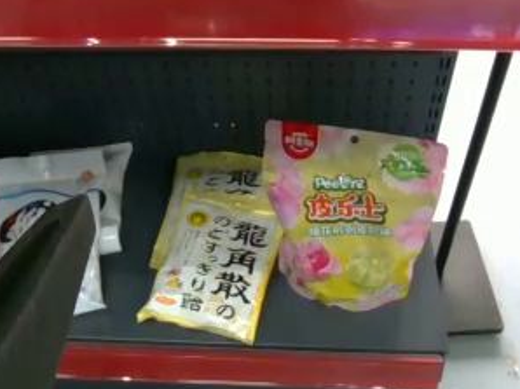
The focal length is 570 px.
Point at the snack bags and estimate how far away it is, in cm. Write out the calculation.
Position in the image: (225, 253)
Opposite edges: (169, 251), (268, 278)
Apparent span = √((268 − 169)² + (278 − 251)²) = 103 px
Physical span ≈ 12.0 cm
Depth = focal length × physical span / apparent span = 570 × 12.0 / 103 = 66.4 cm
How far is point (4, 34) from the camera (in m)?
0.30
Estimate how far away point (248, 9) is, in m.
0.28
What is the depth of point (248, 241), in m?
0.68
